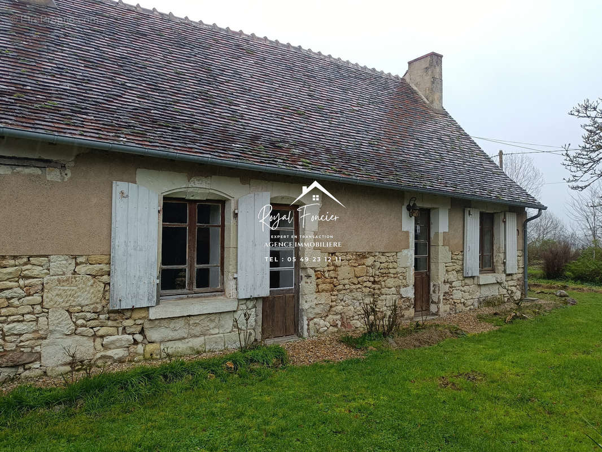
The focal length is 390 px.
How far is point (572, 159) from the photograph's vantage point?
12.7 meters

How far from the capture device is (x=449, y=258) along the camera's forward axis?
7953 mm

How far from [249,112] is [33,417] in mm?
4850

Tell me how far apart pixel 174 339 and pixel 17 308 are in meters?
1.74

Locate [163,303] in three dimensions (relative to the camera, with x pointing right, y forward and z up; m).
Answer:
(-1.75, 4.91, -0.98)

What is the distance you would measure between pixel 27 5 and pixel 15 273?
15.0ft

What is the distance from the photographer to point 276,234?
237 inches

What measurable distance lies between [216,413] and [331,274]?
10.5 feet

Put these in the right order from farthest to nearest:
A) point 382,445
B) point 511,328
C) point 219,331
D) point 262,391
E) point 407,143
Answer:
point 407,143 → point 511,328 → point 219,331 → point 262,391 → point 382,445

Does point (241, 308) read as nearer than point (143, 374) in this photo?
No

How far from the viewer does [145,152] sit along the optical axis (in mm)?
4512

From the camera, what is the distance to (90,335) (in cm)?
446

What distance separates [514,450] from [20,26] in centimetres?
782

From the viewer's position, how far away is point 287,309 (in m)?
6.02

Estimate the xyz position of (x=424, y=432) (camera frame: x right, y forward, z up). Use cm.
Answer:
(104, 324, -174)

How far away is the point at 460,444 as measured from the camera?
3068 mm

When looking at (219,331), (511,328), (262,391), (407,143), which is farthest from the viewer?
(407,143)

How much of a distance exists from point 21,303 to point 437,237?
6867 mm

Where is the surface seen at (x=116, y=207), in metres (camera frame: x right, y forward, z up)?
(-2.20, 4.59, 0.23)

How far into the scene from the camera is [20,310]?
13.5 ft

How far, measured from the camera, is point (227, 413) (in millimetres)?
3488

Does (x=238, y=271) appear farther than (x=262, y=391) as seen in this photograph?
Yes
